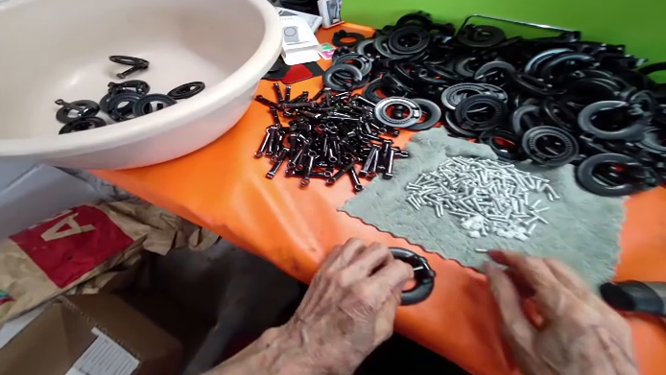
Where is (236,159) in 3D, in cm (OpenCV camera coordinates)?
(-11.8, -4.4, 35.6)

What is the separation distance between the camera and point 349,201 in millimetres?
347

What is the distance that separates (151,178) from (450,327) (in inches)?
13.78

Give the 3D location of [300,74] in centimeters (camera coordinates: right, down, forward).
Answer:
(-5.0, -23.4, 43.9)

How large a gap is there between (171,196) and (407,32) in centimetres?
45.9

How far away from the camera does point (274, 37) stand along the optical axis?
266mm

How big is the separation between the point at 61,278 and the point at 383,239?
606 millimetres

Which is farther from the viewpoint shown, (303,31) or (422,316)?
(303,31)

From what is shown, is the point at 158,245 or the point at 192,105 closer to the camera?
the point at 192,105

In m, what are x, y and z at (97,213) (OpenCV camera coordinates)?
(-0.513, 0.083, 0.615)

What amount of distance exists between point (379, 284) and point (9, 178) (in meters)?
0.74

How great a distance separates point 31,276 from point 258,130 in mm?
548

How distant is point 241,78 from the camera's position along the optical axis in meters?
0.24

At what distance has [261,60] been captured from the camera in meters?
0.25

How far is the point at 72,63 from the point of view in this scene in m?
0.35

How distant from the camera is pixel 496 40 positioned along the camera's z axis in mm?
422

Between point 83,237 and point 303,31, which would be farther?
point 83,237

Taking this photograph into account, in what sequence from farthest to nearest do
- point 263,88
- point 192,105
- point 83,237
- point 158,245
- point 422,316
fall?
1. point 158,245
2. point 83,237
3. point 263,88
4. point 422,316
5. point 192,105

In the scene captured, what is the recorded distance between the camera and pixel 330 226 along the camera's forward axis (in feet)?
1.09

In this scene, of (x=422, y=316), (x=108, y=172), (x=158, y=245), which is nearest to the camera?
(x=422, y=316)

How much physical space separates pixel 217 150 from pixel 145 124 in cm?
15.6

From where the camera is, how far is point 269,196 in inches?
13.46

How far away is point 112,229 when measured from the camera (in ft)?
2.01
